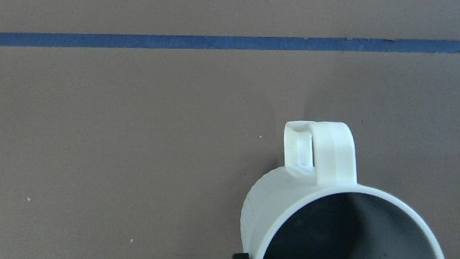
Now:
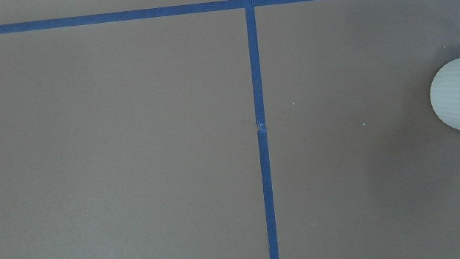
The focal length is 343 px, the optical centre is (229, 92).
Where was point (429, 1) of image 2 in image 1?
[246, 68]
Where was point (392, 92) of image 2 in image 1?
[180, 196]
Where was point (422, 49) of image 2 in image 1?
[230, 137]
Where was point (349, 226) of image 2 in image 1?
out of view
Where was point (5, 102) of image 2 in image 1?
out of view
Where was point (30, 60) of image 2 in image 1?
out of view
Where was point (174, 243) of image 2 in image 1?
out of view
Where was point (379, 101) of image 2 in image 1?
[159, 207]
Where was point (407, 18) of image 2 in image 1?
[212, 89]
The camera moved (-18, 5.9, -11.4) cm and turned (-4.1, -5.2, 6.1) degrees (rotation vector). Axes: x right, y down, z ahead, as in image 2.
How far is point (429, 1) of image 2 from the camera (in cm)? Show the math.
Same point in image 1: (246, 68)
Lens distortion: small
Without the rotation = (246, 68) rotated by (4.1, 5.2, -6.1) degrees = (274, 40)
Parallax in x = 274 - 429 = -155 px
Pixels from centre = 274 - 229 = 45 px
Depth = (focal length · move right - pixels from centre · move ahead) / parallax = (343 · (-18) - 45 · (-11.4)) / (-155) = (-6174 - (-513)) / (-155) = -5661 / (-155) = 36.5 cm
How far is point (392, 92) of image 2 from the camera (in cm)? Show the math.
Same point in image 1: (180, 196)
Lens distortion: small
Without the rotation = (180, 196) rotated by (4.1, 5.2, -6.1) degrees = (222, 172)
Parallax in x = 222 - 392 = -170 px
Pixels from centre = 222 - 229 = -7 px
Depth = (focal length · move right - pixels from centre · move ahead) / parallax = (343 · (-18) - (-7) · (-11.4)) / (-170) = (-6174 - 79.8) / (-170) = -6253.8 / (-170) = 36.8 cm
